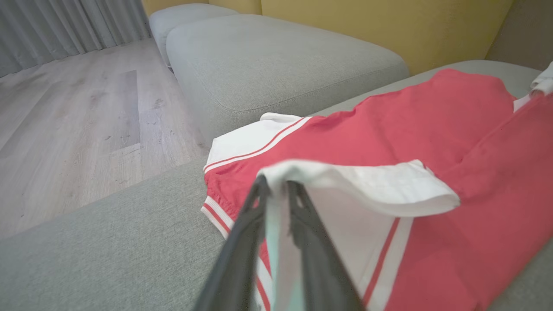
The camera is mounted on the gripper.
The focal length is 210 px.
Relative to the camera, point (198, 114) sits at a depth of 58 centimeters.
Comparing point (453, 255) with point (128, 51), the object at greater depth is point (128, 51).
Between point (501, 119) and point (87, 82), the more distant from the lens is point (87, 82).
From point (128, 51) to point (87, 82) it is 85 centimeters.
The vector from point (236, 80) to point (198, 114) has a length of 17 centimeters.
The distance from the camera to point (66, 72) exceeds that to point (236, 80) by 143 centimeters.
